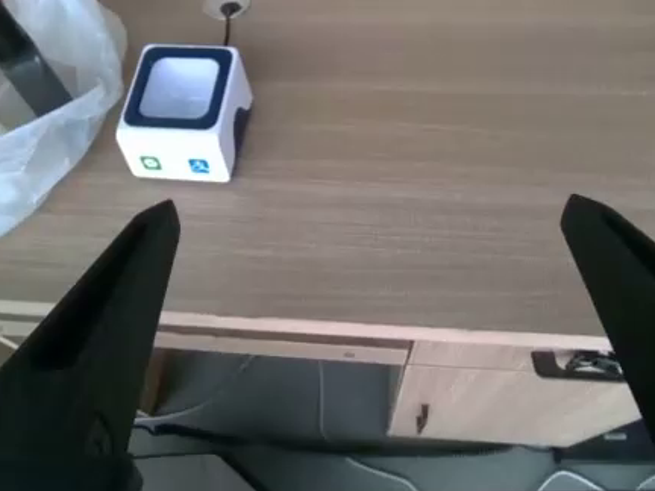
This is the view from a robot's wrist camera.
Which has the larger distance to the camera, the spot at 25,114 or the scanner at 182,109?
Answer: spot at 25,114
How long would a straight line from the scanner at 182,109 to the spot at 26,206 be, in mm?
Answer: 163
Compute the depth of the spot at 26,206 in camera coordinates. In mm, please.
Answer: 429
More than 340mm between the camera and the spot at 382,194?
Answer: yep
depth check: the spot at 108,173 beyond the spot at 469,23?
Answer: nope
